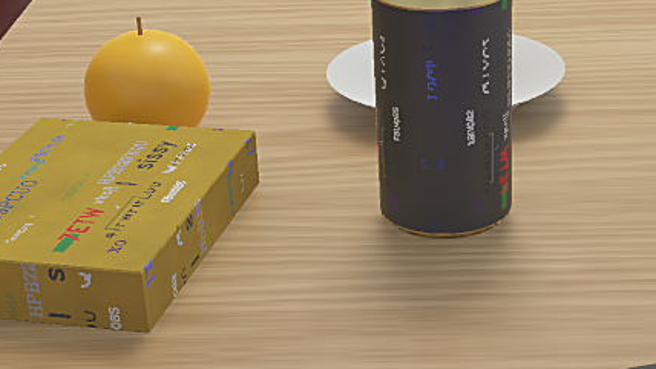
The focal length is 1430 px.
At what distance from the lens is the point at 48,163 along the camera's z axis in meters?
0.73

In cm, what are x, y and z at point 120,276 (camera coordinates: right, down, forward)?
(-9.0, 4.0, 61.8)

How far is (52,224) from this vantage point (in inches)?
26.05

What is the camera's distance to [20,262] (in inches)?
24.80

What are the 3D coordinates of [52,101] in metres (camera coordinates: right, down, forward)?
(-0.170, -0.051, 0.889)

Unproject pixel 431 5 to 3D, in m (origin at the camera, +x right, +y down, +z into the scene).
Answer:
(0.046, -0.080, 0.641)

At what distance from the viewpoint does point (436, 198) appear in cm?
68.0

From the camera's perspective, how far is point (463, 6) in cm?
64.0

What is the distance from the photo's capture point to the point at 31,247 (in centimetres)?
64.2

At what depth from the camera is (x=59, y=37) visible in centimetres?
99.9

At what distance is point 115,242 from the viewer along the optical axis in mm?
641

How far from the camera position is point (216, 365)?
1.972 ft
